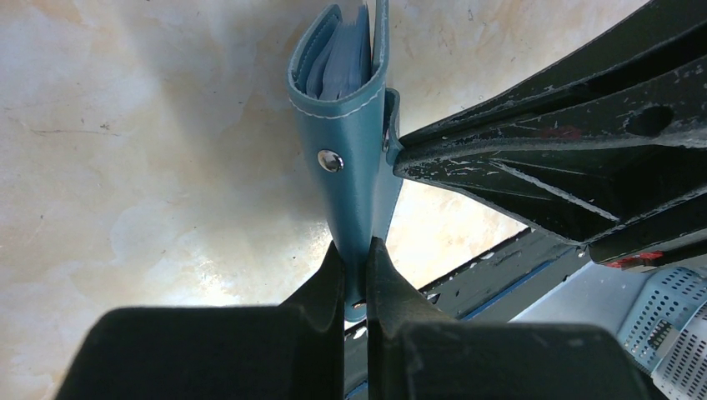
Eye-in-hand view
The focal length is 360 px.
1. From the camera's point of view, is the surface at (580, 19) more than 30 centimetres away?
Nope.
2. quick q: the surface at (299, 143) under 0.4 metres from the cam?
Yep.
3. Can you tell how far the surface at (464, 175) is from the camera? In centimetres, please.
About 13.5 centimetres.
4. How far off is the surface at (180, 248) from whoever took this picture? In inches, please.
Maybe 5.8 inches.
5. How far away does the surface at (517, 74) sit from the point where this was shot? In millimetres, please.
Approximately 212 millimetres.
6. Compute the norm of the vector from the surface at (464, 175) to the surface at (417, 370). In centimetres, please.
The distance is about 11.2 centimetres.
